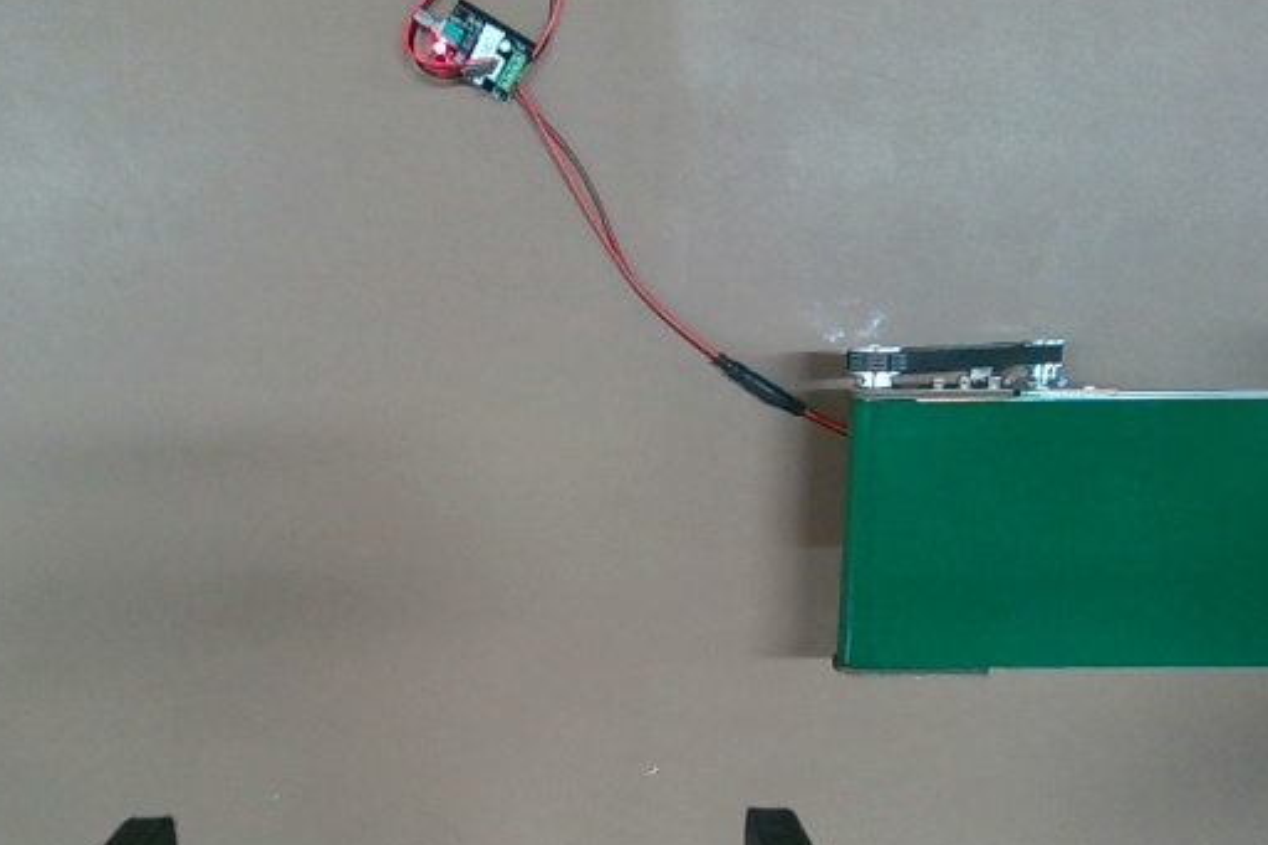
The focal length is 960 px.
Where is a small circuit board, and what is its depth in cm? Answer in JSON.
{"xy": [474, 38], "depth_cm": 51.9}
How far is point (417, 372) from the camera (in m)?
0.570
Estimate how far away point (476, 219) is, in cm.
54.9
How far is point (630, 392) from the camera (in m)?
0.567
